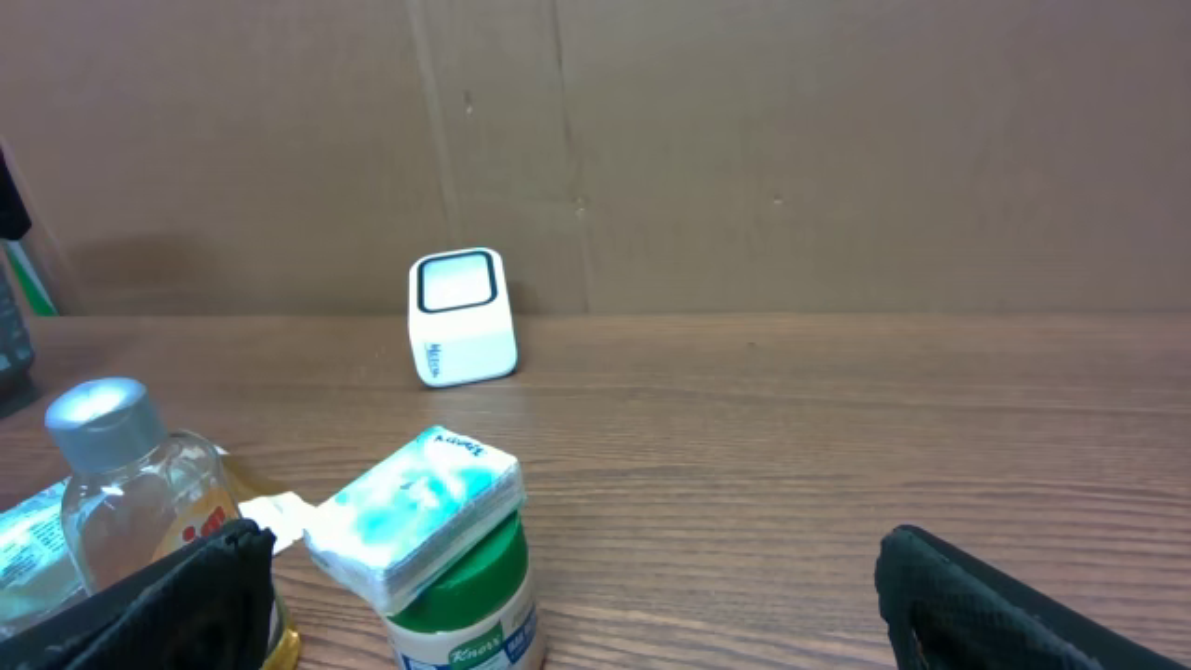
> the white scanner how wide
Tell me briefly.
About 88 mm, judging by the image.
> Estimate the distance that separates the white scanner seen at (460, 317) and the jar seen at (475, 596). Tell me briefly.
About 323 mm, straight-line.
